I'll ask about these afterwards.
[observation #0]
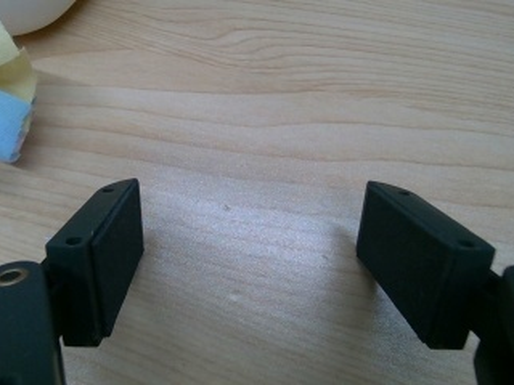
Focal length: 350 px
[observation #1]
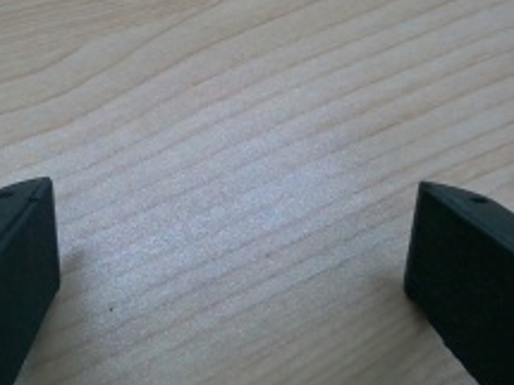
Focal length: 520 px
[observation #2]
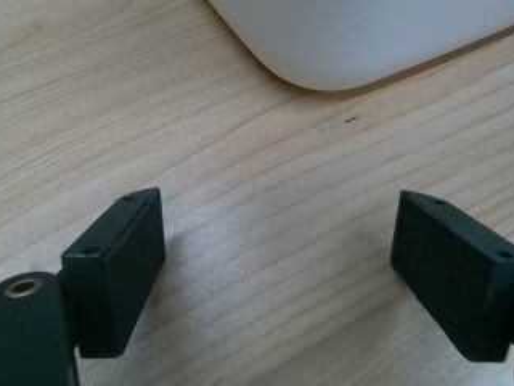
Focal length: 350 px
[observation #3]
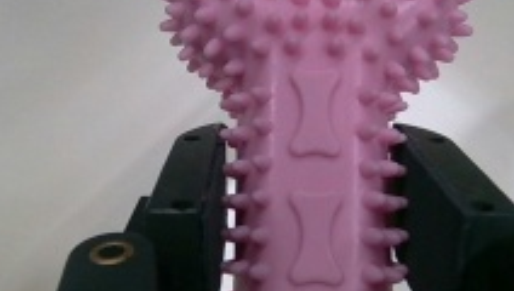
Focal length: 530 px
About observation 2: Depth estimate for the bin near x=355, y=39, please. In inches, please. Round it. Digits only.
5

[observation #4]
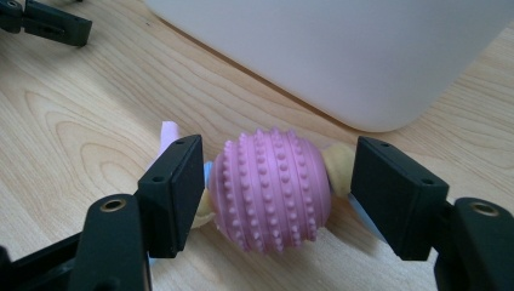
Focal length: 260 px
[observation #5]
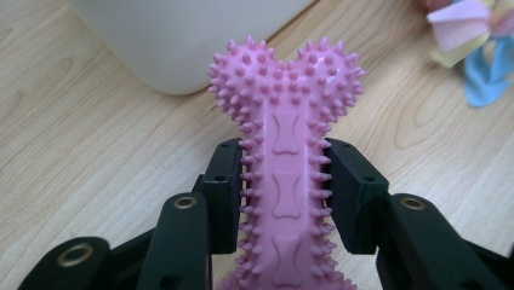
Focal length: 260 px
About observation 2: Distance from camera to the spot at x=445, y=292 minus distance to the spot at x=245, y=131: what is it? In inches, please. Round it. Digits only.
-2

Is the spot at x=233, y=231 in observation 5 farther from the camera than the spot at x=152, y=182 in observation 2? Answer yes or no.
no

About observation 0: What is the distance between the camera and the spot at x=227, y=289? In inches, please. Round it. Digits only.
4

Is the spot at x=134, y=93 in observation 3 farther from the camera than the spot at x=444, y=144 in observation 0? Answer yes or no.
yes

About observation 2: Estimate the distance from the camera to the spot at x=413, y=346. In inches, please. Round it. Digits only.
4

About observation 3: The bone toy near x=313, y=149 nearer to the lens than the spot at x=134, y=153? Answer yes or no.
yes

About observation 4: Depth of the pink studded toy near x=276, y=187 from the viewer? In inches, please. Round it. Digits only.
4

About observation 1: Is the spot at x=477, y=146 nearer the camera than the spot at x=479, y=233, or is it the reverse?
spot at x=479, y=233

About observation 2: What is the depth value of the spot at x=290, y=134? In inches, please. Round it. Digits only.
5

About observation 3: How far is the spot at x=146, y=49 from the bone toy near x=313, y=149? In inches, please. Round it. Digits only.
6

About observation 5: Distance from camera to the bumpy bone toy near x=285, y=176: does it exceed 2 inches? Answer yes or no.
yes

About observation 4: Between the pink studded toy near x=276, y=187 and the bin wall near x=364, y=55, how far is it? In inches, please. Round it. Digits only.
3

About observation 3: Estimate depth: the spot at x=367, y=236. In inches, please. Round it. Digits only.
3

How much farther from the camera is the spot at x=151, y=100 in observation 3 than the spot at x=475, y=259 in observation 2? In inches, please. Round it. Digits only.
7

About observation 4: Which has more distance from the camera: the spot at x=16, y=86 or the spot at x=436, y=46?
spot at x=16, y=86

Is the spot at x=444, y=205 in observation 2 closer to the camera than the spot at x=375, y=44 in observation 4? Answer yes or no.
yes

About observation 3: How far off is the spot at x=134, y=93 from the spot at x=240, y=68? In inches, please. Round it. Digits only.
6

